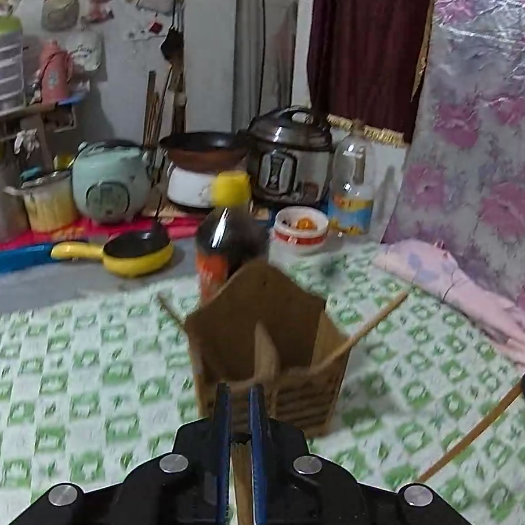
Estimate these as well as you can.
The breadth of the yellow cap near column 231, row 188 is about 4cm.
